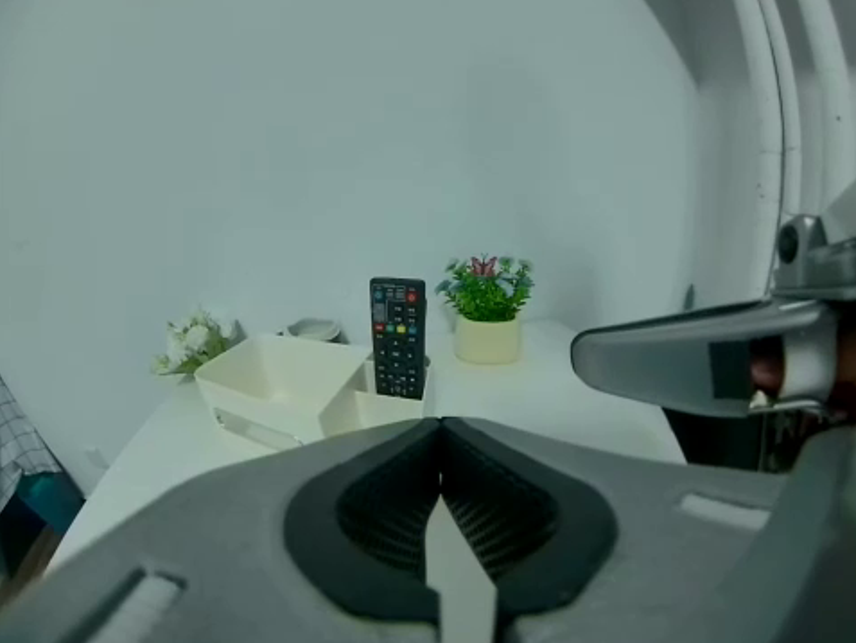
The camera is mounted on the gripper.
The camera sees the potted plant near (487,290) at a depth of 449mm.
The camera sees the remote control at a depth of 233mm.
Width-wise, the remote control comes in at 47mm.
